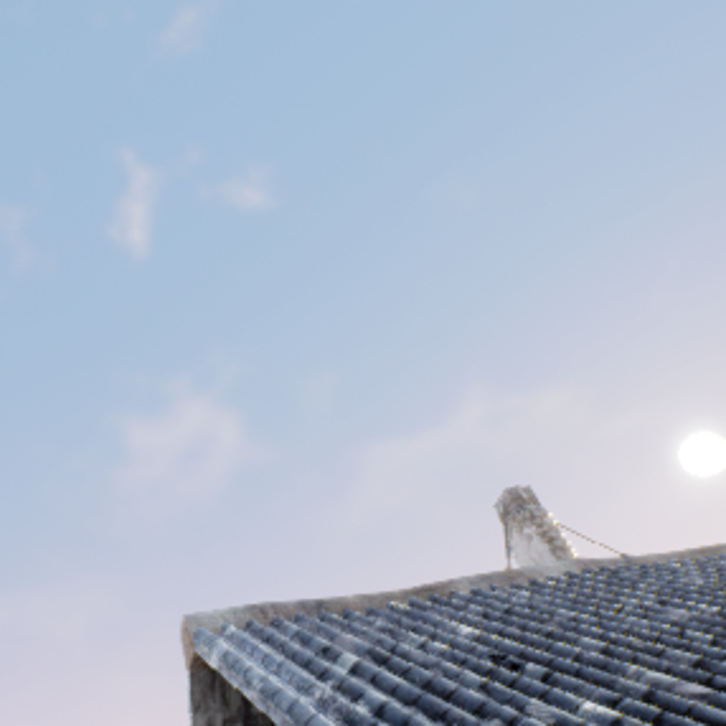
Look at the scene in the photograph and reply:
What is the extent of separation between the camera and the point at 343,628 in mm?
5345

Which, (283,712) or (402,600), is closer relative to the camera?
(283,712)

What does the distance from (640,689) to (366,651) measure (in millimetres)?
1569

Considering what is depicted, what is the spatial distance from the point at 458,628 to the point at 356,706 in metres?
1.53

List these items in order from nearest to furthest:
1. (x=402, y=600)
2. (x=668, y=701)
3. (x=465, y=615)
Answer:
1. (x=668, y=701)
2. (x=465, y=615)
3. (x=402, y=600)

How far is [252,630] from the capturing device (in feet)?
17.6

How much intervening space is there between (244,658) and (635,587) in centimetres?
315

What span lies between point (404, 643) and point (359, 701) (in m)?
1.18

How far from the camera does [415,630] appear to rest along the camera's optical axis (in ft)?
17.2

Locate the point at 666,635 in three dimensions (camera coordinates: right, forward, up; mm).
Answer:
(1731, 4647, -1628)

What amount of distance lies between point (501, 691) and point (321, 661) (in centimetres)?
110

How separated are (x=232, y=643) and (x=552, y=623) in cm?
209

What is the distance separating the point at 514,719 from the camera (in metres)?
3.36

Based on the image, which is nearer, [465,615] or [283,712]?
[283,712]

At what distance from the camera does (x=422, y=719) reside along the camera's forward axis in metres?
3.39

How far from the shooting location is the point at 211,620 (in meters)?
5.49

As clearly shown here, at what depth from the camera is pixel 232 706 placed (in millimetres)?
5569

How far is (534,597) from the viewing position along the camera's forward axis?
19.5 feet

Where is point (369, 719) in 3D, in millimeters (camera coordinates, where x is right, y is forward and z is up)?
(27, 3396, -1609)

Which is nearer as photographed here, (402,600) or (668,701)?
(668,701)

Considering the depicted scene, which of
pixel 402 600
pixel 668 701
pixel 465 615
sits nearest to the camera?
pixel 668 701

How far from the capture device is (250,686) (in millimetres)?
4140

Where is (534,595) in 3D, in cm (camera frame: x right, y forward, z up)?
(126, 598, -180)
